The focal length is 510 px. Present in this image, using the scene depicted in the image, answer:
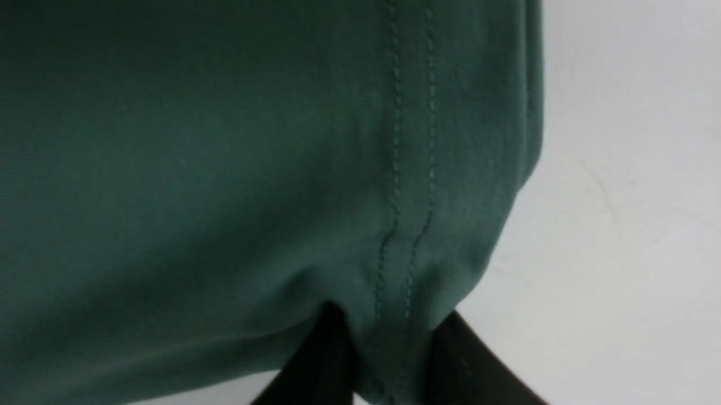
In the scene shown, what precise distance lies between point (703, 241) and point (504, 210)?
4.5 cm

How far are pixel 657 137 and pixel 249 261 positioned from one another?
0.083 meters

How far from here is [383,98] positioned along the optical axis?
0.090 meters

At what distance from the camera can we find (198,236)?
10.2cm

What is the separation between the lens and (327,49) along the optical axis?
8.7cm

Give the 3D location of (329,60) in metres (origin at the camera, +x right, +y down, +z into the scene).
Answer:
(-0.007, -0.026, 0.088)

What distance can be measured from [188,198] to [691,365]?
123 mm

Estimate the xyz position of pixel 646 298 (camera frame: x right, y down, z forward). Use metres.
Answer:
(0.062, 0.019, 0.115)

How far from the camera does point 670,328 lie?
0.392 feet

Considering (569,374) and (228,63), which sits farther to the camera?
(569,374)

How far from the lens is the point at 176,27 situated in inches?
3.31

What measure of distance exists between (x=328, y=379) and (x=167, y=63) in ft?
0.196

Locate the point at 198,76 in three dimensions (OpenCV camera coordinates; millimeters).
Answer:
(-30, -23, 88)

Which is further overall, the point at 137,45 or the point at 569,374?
the point at 569,374

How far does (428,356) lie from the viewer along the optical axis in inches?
3.95

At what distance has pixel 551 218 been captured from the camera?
10.6cm

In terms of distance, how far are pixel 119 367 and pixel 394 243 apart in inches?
2.88

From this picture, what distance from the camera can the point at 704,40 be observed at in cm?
8.9

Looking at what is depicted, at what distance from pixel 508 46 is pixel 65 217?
3.45 inches

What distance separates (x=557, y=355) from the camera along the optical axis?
12.3 cm
